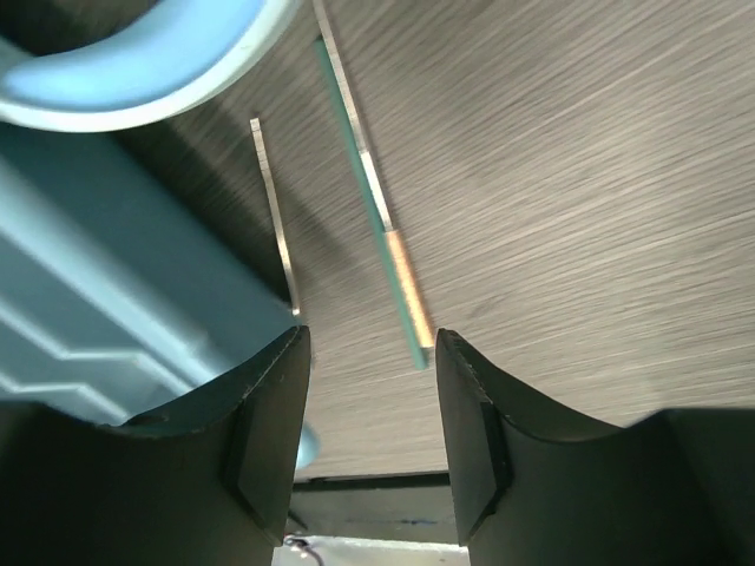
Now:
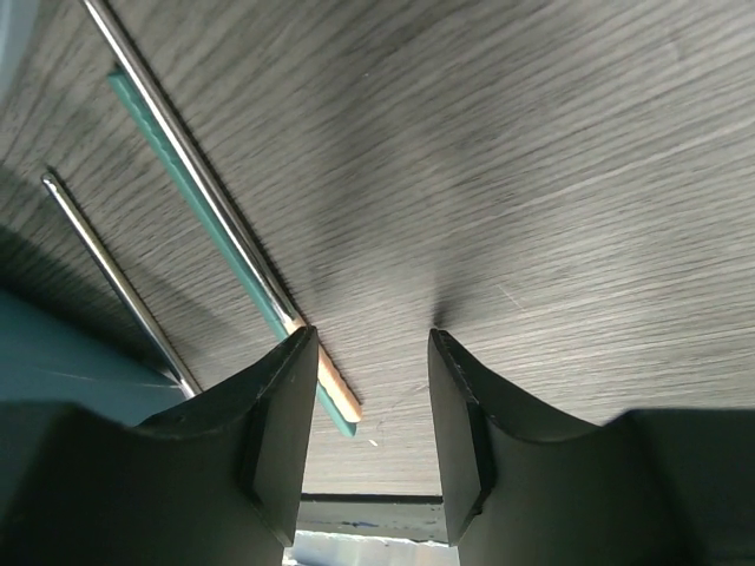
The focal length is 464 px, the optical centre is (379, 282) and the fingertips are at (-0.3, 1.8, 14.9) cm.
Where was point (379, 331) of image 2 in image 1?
[454, 244]
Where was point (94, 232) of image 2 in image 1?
[269, 165]
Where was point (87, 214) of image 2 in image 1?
[269, 148]
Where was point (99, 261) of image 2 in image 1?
[266, 188]
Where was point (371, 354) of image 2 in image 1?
[446, 270]
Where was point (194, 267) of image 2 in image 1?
[329, 190]
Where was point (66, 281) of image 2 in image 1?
[235, 211]
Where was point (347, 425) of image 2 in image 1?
[422, 354]
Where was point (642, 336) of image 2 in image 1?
[649, 234]
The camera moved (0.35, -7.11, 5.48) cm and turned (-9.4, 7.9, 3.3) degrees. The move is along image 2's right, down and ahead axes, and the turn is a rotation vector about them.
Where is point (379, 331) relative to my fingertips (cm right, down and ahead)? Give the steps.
In image 1: (454, 244)
Lens distortion: small
Without the rotation = (454, 244) rotated by (9.4, -7.9, -3.3) degrees = (386, 164)
Parallax in y = 164 − 331 = -167 px
Pixels from centre = 164 − 282 = -118 px
Depth = (focal length × move down − pixels from centre × move ahead) / parallax = (464 × (-7.11) − (-118) × 5.48) / (-167) = (-3299.04 − (-646.64)) / (-167) = -2652.4 / (-167) = 15.9 cm
Right of the camera = (x − centre x) × depth / focal length = (379 − 379) × 15.9 / 464 = 0.0 cm
Down from the camera = (y − centre y) × depth / focal length = (331 − 282) × 15.9 / 464 = 1.7 cm
From the fingertips = (right, down, depth) − fingertips = (0.0, 1.7, 15.9) − (-0.3, 1.8, 14.9) = (0.3, -0.1, 1.0) cm
Between the fingers? maybe
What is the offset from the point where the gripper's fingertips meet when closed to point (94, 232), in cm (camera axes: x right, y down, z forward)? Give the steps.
In image 1: (269, 165)
Lens distortion: small
Without the rotation = (269, 165) rotated by (9.4, -7.9, -3.3) degrees = (180, 81)
Parallax in y = 81 − 232 = -151 px
Pixels from centre = 81 − 282 = -201 px
Depth = (focal length × move down − pixels from centre × move ahead) / parallax = (464 × (-7.11) − (-201) × 5.48) / (-151) = (-3299.04 − (-1101.48)) / (-151) = -2197.56 / (-151) = 14.6 cm
Right of the camera = (x − centre x) × depth / focal length = (94 − 379) × 14.6 / 464 = -9.0 cm
Down from the camera = (y − centre y) × depth / focal length = (232 − 282) × 14.6 / 464 = -1.6 cm
From the fingertips = (right, down, depth) − fingertips = (-9.0, -1.6, 14.6) − (-0.3, 1.8, 14.9) = (-8.7, -3.4, -0.3) cm
Between the fingers? no
